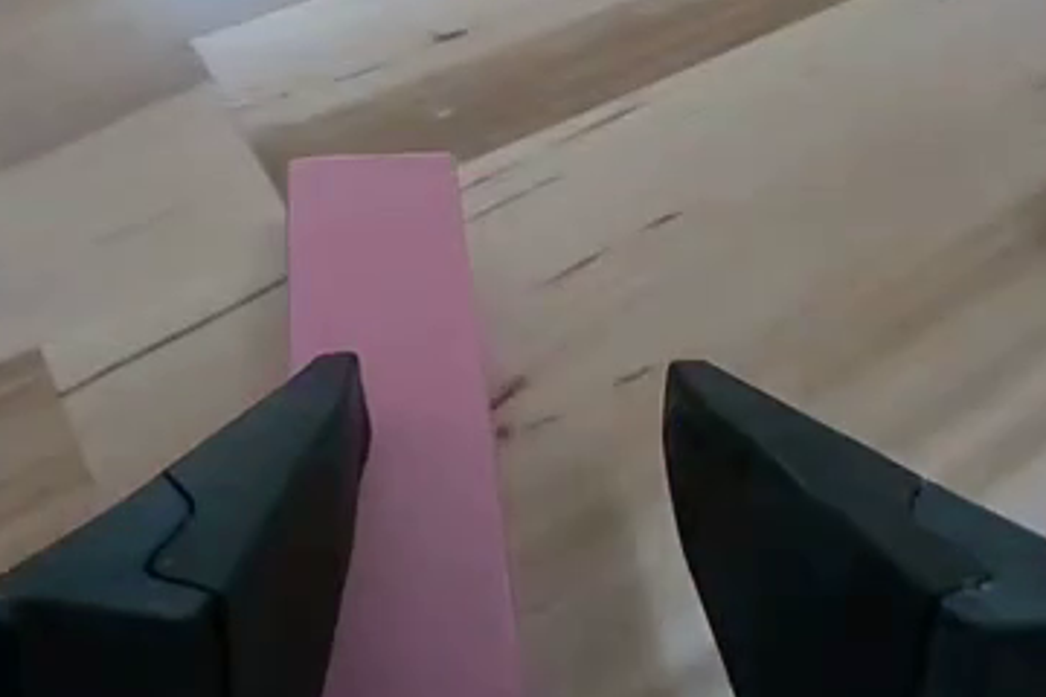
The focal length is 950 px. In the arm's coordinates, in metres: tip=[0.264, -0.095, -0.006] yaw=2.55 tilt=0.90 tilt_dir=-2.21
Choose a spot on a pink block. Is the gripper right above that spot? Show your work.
Pink block: at (399, 439)
Where the gripper would land: (508, 443)
Gap right in the image ≈ -0.014 m
Gap up in the image ≈ -0.002 m
Image right, in the arm's axes = (cos(yaw), sin(yaw)) = (cos(2.55), sin(2.55)) = (-0.830, 0.558)
Image up, in the arm's axes = (-sin(yaw), cos(yaw)) = (-0.558, -0.830)
Move = gap right × image right + gap up × image up = -0.014 × (-0.830, 0.558) + (-0.002) × (-0.558, -0.830) = (0.013, -0.006) m
Target = tip + move = (0.264, -0.095) + (0.013, -0.006) = (0.277, -0.101) m
Length of the move = √(0.013² + (-0.006)²) = 0.014 m
Lined up (within 0.02 m)? 0.014 < 0.02, so yes
